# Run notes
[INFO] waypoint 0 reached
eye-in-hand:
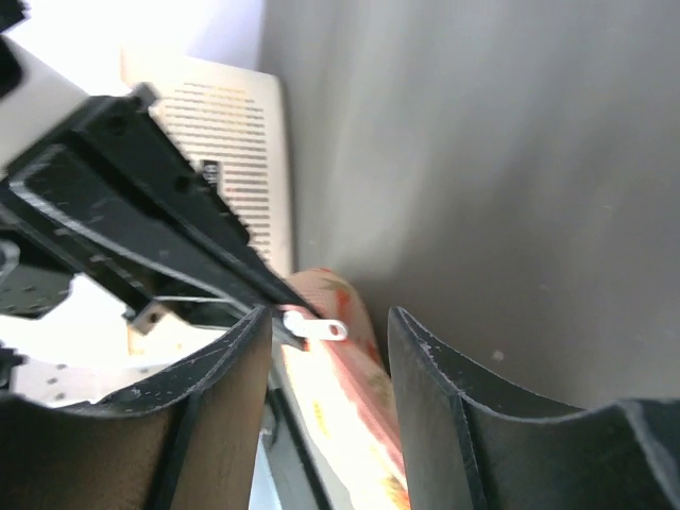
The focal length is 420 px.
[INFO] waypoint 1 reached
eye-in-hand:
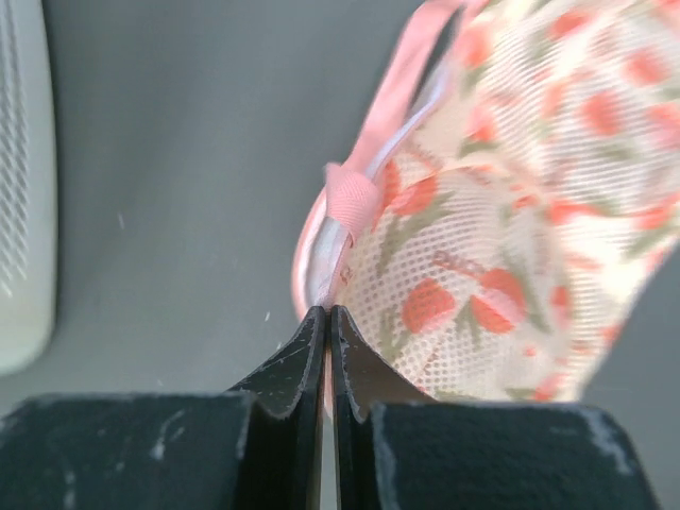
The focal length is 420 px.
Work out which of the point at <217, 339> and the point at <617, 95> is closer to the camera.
the point at <617, 95>

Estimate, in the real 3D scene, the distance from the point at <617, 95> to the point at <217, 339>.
292 mm

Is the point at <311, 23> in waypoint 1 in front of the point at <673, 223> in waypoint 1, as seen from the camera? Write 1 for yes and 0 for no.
0

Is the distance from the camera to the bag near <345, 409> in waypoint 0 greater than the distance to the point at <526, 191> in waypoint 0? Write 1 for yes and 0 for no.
0

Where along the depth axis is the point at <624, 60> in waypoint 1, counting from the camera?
233 mm

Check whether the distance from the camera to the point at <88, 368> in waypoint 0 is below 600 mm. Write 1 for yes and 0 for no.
1

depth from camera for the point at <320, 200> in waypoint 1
280 mm

